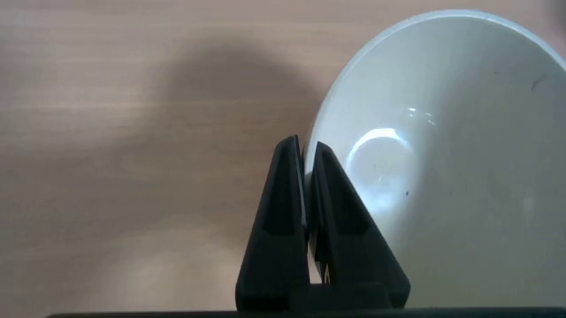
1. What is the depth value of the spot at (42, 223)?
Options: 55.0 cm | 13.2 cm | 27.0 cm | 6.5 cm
13.2 cm
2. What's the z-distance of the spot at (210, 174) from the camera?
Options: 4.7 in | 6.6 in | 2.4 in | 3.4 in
6.6 in
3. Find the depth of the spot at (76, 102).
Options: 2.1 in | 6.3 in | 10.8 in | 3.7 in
6.3 in
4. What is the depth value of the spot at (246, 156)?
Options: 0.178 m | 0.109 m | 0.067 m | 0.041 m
0.178 m
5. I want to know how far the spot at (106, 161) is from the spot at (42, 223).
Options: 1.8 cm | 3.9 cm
3.9 cm
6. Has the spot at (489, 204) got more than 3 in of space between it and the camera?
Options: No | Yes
Yes
